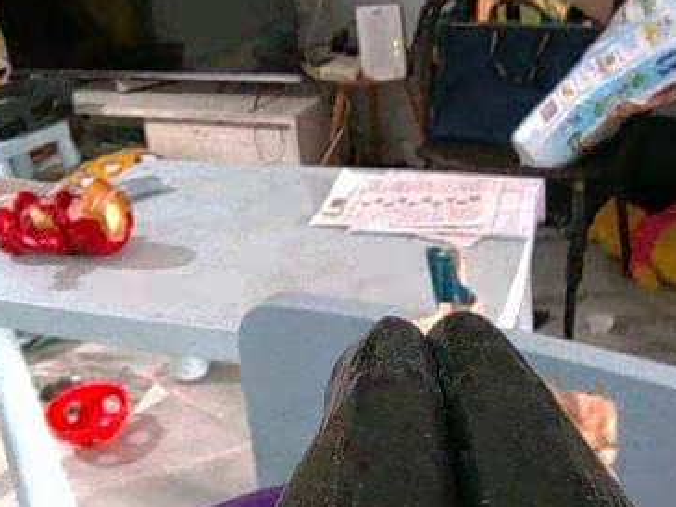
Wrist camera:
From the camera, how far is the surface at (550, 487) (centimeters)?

6.0 cm

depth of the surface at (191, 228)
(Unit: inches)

42.5 in

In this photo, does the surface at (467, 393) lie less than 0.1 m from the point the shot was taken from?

yes

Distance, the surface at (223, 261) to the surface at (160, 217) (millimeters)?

195 mm

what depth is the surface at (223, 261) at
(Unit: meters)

0.981 m

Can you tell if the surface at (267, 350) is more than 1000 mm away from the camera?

no

